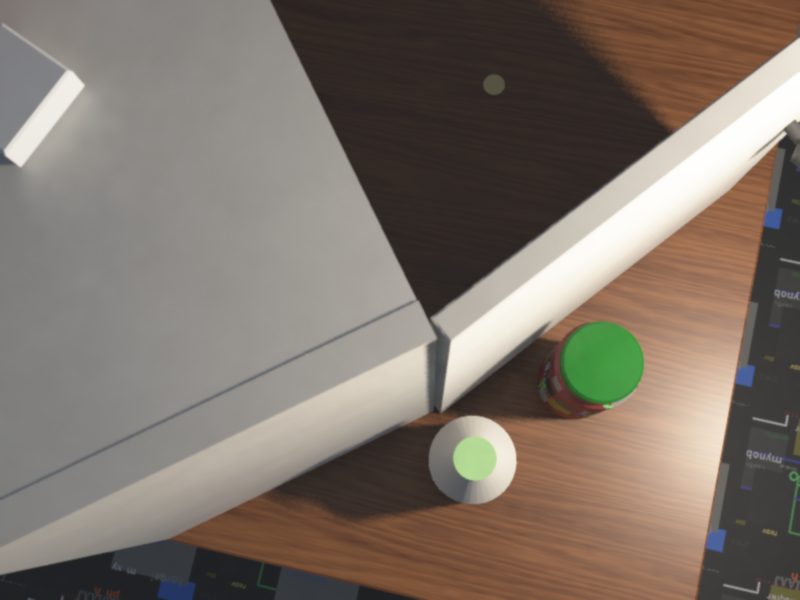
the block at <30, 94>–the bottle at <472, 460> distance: 16 in
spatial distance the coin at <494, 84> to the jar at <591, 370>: 12 in
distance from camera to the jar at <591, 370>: 30 in
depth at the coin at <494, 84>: 38 in
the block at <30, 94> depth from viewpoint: 18 in
